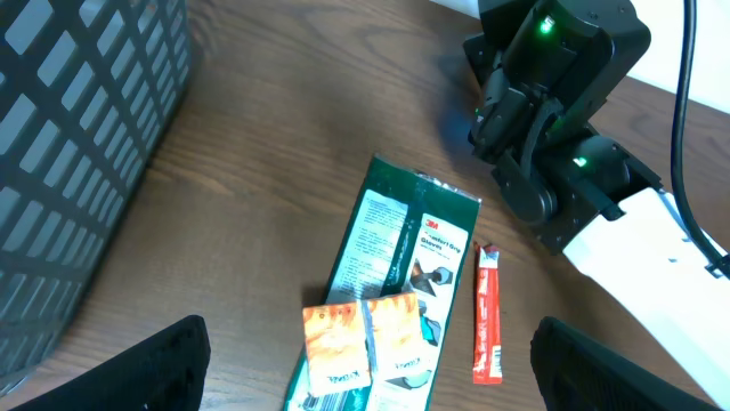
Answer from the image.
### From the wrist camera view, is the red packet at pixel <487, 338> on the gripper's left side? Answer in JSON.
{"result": false}

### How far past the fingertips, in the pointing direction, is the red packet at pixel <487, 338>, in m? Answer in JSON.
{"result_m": 0.23}

